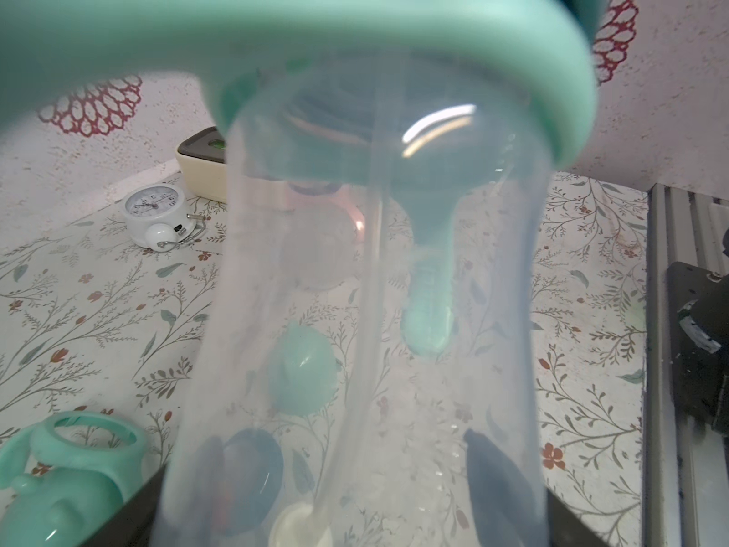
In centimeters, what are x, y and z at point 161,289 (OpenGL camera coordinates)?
(-24.2, -1.8, -35.2)

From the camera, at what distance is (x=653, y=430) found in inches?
10.39

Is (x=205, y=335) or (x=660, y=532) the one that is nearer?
(x=660, y=532)

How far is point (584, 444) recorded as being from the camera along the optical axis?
254 mm

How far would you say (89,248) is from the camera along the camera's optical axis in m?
0.396

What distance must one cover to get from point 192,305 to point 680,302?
0.531m

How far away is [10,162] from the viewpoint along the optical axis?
39.3 cm

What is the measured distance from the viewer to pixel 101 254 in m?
0.389

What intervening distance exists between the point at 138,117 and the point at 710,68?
0.856m

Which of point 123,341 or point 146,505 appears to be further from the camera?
point 123,341

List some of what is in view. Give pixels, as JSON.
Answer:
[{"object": "clear bottle", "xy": [361, 331]}]

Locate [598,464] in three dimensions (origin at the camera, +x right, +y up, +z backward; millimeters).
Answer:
(179, -137, -245)

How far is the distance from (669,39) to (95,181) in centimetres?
86.9

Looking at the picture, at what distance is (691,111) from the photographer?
46.5 cm

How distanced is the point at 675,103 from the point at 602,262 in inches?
10.97

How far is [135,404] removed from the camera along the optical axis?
263 millimetres

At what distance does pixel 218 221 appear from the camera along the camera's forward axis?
439 millimetres
